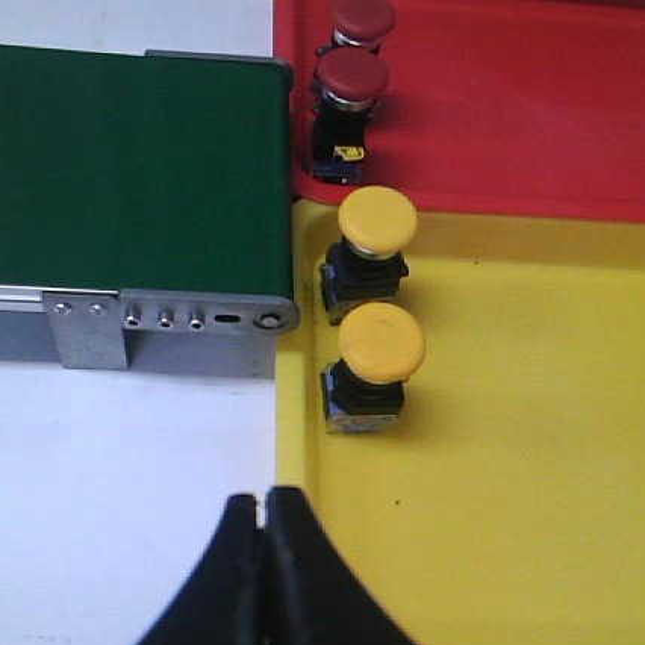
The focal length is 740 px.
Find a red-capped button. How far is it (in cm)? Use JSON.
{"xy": [353, 74], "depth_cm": 39.1}
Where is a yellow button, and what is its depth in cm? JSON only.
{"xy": [380, 339], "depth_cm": 31.6}
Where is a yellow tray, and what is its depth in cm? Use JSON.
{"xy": [545, 521], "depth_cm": 35.8}
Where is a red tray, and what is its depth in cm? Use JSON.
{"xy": [603, 109], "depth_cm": 50.3}
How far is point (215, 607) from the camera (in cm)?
8.0
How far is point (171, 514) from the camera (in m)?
0.35
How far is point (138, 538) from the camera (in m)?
0.34
